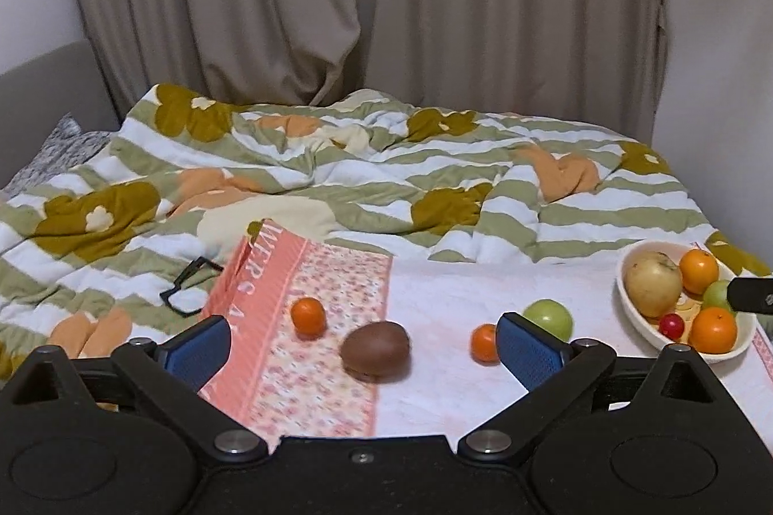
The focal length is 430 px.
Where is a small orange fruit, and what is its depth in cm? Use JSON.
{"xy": [307, 314], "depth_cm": 40.4}
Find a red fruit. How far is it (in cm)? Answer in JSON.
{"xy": [669, 324], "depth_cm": 35.2}
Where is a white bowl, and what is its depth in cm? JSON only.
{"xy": [634, 314], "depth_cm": 36.5}
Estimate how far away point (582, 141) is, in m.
1.167
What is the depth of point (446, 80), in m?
1.471
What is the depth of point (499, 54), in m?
1.370
